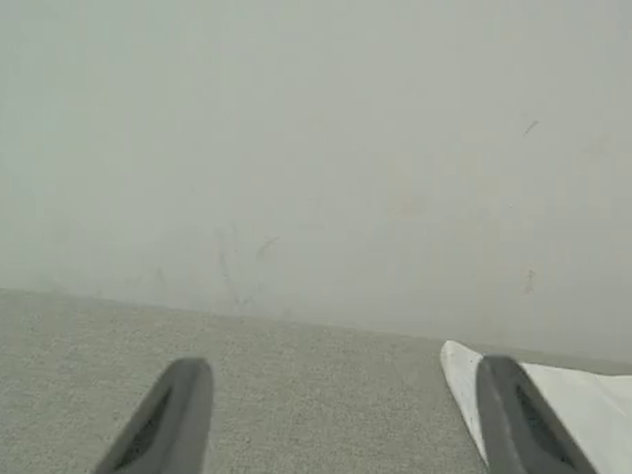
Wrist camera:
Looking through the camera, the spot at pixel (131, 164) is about 578 mm away.
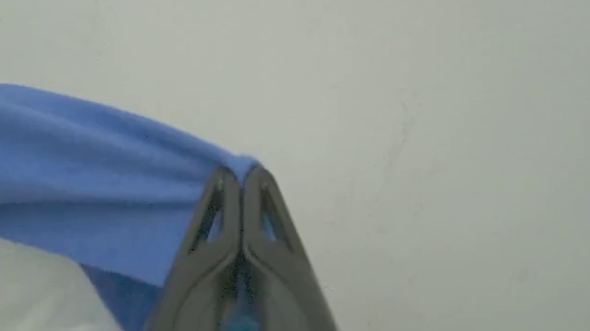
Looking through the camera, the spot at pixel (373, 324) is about 395 mm away.
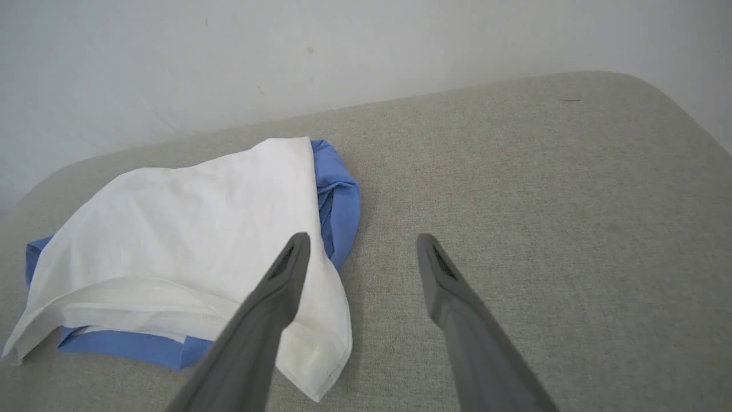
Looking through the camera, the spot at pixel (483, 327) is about 67 mm away.
